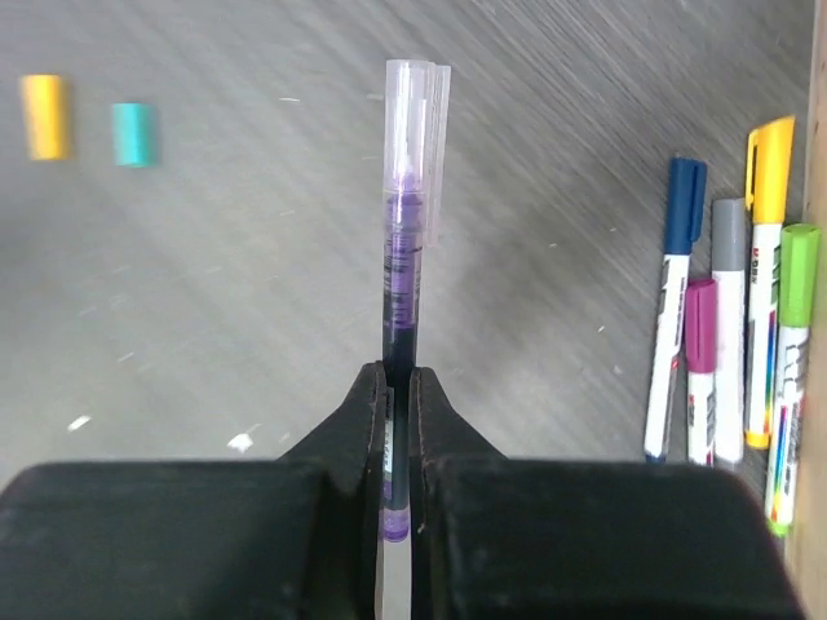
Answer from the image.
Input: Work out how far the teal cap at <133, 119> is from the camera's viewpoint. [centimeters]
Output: 25.6 cm.
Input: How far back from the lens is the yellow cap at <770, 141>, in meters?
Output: 0.205 m.
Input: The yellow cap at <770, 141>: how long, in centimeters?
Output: 4.0 cm.
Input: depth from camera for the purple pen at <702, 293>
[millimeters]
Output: 219 mm.
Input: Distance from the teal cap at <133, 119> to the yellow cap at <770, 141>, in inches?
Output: 11.5 in.
